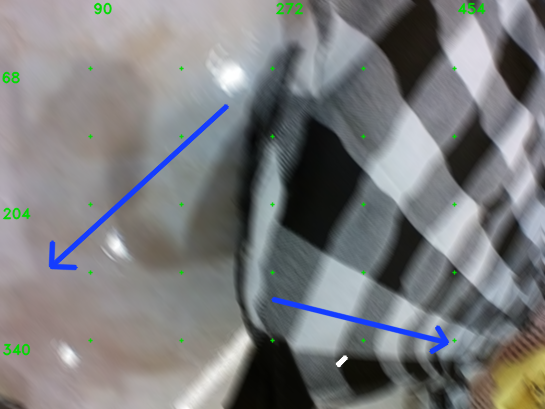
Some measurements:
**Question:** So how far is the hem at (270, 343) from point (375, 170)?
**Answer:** Roughly 8.4 cm.

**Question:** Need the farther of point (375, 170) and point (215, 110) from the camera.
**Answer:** That would be point (375, 170).

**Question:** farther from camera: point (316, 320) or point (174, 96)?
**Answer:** My answer is point (316, 320).

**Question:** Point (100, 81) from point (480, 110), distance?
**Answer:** 19.3 cm or so.

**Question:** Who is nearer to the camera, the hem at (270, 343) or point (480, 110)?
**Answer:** The hem at (270, 343) is closer to the camera.

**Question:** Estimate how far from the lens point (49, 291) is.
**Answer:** Looks like 10.2 cm.

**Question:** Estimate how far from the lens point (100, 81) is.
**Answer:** It's 8.4 cm away.

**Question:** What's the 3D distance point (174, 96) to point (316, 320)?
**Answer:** Just about 11.7 cm.

